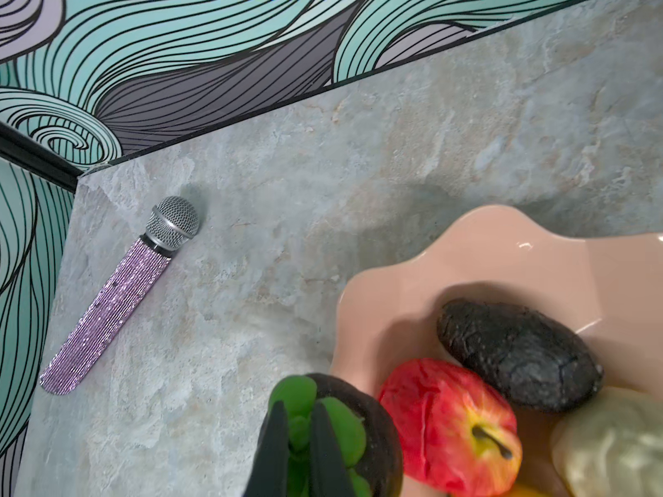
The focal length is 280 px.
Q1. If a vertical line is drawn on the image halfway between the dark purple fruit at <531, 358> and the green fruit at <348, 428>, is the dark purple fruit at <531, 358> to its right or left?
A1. right

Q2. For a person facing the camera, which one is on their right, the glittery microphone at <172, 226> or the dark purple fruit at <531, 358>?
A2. the glittery microphone

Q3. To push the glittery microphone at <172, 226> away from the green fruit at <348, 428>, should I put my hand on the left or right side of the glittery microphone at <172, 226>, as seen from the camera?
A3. right

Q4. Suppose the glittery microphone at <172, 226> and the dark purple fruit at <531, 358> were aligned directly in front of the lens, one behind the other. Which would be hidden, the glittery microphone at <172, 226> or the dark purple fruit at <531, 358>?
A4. the glittery microphone

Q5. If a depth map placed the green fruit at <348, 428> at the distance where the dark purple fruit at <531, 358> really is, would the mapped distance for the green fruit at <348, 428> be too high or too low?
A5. too high

